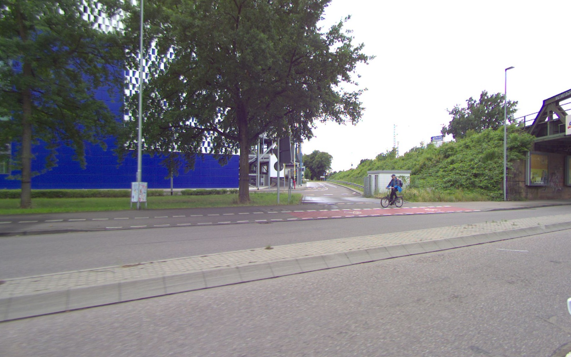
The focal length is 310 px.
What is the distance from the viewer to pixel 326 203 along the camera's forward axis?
1770cm

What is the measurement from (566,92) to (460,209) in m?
16.6

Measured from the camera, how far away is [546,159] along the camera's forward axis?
2962 cm

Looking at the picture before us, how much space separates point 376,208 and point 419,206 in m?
3.23

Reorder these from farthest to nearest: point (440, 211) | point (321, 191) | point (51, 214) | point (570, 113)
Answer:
point (321, 191)
point (570, 113)
point (440, 211)
point (51, 214)

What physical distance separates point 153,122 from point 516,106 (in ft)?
260

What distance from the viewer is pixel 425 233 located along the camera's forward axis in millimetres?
7296

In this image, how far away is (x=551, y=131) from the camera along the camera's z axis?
86.1ft

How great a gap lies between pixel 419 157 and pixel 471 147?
9.71m

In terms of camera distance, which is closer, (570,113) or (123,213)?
(123,213)

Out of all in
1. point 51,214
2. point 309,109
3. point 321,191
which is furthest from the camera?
point 321,191

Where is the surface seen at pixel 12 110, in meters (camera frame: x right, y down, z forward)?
(-14.06, -3.35, 15.78)

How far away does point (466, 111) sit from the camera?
242ft

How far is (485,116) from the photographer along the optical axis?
68.8 meters

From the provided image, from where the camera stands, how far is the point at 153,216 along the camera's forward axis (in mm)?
11967

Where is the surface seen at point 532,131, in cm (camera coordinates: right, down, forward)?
(2275, -420, 2887)

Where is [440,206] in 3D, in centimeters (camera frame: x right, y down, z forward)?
(889, 155, 1792)

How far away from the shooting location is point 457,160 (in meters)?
31.0

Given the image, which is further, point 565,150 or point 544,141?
point 565,150

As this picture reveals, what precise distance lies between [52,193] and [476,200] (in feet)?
98.0

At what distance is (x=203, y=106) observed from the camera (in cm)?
1697

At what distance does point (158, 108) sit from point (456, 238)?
16.0 metres

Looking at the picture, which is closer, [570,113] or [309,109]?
[309,109]
